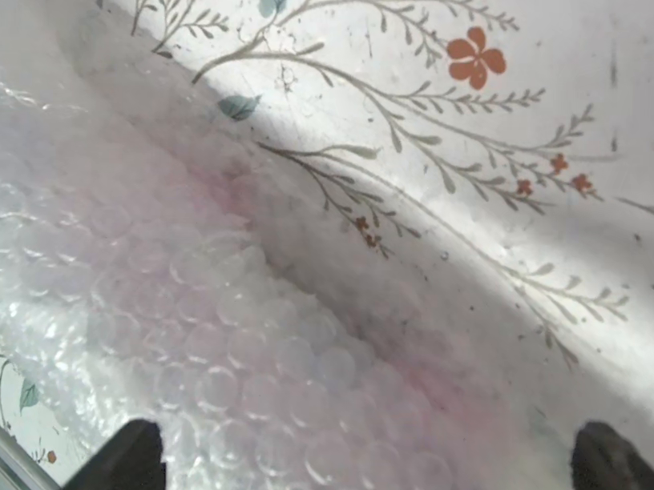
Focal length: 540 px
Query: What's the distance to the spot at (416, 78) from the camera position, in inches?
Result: About 5.3 inches from the camera.
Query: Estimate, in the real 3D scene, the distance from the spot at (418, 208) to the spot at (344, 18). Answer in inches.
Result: Around 2.1 inches.
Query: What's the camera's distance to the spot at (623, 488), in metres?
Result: Somewhere near 0.082 metres.
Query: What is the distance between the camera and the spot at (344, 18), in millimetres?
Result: Looks like 143 millimetres.
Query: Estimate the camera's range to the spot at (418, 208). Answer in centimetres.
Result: Somewhere near 14.6 centimetres.
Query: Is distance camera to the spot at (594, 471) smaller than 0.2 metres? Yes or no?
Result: Yes
